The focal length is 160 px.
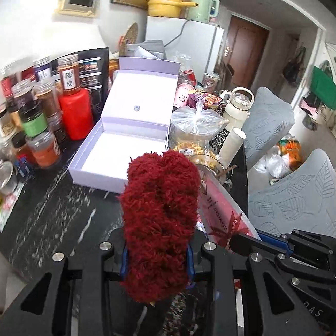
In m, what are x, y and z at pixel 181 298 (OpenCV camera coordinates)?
(0.031, 0.252, 0.231)

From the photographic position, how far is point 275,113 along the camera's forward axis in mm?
611

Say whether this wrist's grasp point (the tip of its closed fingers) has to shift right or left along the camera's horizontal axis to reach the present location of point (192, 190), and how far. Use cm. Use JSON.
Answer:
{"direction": "right", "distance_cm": 2.4}

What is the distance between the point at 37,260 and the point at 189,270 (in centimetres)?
35.6

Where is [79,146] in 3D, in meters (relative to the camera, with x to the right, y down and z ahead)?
(-0.275, -0.071, 0.440)

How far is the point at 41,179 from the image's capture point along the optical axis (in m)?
0.337

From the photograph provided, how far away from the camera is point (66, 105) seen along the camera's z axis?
354mm

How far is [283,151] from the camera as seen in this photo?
1.537 meters

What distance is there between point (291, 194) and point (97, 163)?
0.671 metres

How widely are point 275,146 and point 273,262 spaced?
1980mm

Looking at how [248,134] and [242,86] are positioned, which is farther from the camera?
[242,86]

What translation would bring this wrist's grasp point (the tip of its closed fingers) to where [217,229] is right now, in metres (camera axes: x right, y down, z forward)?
(0.058, 0.017, 0.009)

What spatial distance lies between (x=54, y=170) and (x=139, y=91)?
36.8cm

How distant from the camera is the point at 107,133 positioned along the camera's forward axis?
48.9 cm

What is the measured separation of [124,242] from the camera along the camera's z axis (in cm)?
7.6

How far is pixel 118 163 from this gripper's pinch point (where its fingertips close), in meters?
0.318

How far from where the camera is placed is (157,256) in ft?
0.231

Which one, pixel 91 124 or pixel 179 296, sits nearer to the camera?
pixel 179 296

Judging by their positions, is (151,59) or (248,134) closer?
(151,59)

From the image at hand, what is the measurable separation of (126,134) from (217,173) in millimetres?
319

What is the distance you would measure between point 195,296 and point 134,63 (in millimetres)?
703

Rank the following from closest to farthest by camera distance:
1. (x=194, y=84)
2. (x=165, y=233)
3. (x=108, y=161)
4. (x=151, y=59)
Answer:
(x=165, y=233), (x=108, y=161), (x=151, y=59), (x=194, y=84)

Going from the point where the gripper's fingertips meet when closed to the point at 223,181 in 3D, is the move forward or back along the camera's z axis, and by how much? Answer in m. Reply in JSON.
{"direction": "forward", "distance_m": 0.182}

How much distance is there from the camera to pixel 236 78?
3155 mm

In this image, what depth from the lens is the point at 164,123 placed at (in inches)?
18.46

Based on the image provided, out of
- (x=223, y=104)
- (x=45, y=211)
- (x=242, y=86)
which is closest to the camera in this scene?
(x=45, y=211)

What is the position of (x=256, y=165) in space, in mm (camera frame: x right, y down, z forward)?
(1017, -40, 1631)
